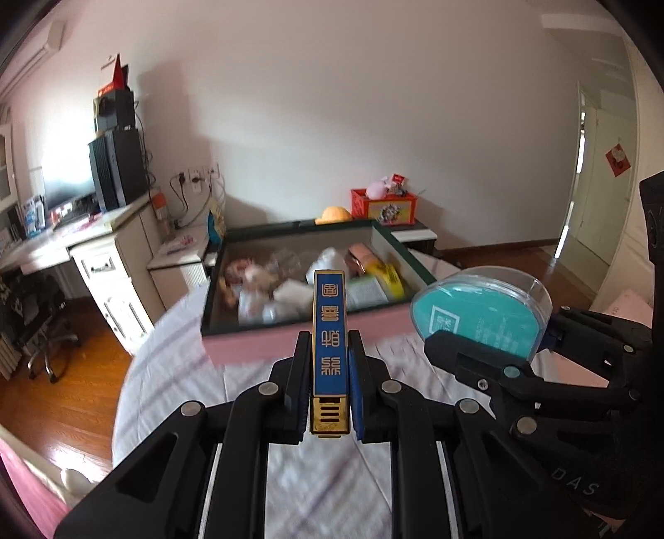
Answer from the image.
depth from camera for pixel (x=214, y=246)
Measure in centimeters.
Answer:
120.3 cm
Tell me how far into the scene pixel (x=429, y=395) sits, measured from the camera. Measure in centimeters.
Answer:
22.5 cm
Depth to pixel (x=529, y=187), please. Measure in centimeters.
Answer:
170.8 cm
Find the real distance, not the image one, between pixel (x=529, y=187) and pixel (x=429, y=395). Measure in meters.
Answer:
2.496 m
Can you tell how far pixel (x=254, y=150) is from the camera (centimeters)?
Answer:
120.8 cm
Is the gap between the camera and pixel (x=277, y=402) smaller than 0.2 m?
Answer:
Yes
